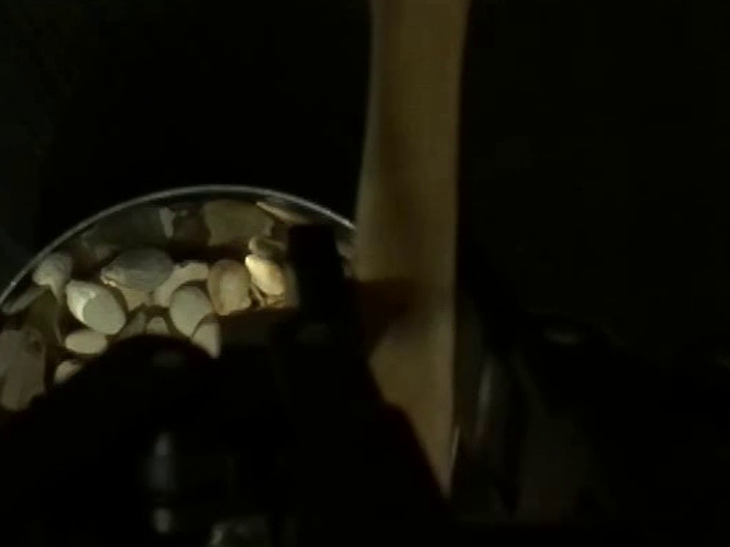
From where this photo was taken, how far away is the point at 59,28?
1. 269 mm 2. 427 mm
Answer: 1
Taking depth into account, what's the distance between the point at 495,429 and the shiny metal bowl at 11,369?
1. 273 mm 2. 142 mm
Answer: 2
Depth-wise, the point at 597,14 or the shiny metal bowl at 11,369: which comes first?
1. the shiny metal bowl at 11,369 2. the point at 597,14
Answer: 1
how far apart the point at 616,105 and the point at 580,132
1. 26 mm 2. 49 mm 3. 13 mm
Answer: 3
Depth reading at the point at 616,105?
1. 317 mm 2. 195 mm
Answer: 1
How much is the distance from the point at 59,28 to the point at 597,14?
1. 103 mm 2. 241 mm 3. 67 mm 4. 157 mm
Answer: 4
